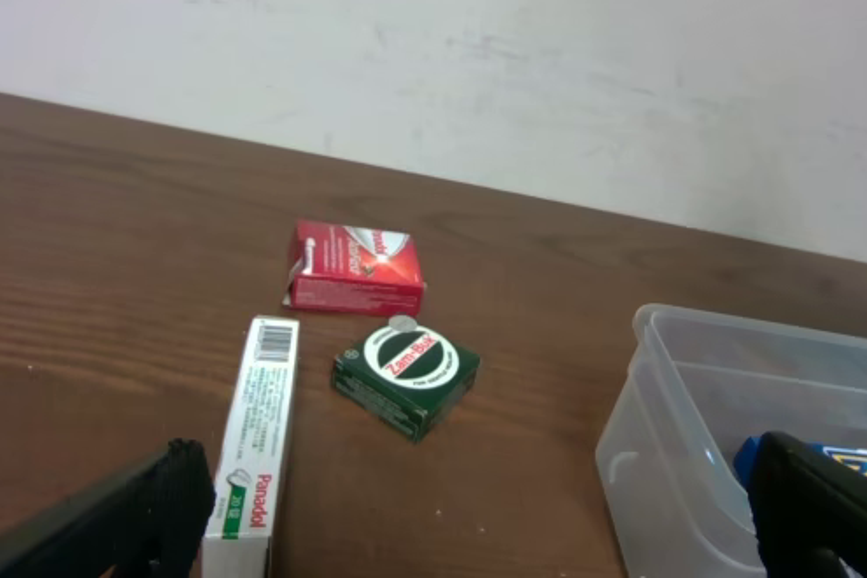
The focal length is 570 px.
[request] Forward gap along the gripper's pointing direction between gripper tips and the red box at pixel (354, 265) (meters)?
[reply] 0.27 m
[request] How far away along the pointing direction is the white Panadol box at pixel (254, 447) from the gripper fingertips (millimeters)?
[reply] 100 mm
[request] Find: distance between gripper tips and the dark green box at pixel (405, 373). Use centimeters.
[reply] 23 cm
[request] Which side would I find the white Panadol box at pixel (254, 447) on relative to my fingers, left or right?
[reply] left
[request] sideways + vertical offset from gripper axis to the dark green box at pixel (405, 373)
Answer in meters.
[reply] left by 0.03 m, down by 0.12 m
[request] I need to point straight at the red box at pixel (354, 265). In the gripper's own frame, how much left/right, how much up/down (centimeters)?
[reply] left by 8 cm, down by 10 cm
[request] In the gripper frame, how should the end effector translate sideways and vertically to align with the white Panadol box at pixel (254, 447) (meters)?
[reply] left by 0.08 m, down by 0.09 m
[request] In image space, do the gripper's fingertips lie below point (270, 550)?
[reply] no
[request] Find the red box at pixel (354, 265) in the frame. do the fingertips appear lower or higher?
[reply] lower
